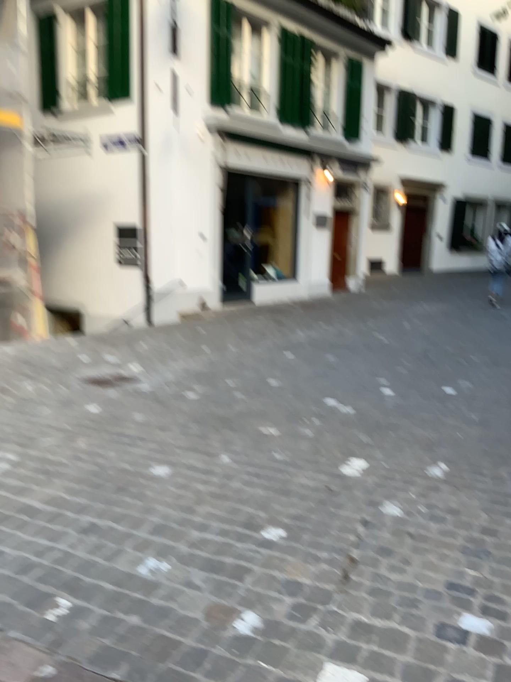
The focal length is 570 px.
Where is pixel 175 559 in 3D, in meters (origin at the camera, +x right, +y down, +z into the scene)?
(-0.29, 0.84, 2.12)

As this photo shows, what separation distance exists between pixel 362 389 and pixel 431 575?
2738 millimetres

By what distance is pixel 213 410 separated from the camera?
409 cm

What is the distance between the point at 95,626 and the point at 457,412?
3053mm

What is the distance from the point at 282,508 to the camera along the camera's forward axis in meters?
2.53

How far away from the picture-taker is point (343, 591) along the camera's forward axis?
75.9 inches

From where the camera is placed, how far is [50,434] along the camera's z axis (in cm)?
349

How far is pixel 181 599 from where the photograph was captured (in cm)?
189

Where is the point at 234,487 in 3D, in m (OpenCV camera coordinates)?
(-0.10, 0.75, 2.75)

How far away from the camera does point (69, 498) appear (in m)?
2.62

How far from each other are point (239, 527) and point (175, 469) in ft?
2.32

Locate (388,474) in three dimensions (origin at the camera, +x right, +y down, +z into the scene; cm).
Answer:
(69, 73, 293)

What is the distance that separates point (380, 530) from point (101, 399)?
2.62 meters

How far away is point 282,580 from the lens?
1986mm

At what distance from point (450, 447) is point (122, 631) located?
2257mm

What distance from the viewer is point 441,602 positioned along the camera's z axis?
6.16 ft

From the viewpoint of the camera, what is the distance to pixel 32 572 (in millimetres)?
2045
